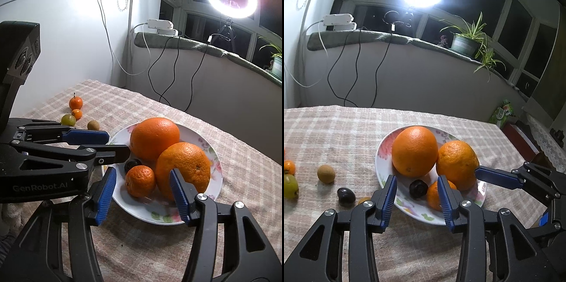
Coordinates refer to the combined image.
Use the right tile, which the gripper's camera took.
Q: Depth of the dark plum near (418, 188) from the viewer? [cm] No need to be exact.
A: 16 cm
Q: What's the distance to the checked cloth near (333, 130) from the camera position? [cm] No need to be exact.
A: 21 cm
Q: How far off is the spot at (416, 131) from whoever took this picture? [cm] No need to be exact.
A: 17 cm
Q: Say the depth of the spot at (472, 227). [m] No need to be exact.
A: 0.06 m
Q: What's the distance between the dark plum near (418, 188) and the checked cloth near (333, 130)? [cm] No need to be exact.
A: 19 cm
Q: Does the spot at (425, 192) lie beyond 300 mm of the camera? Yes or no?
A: No
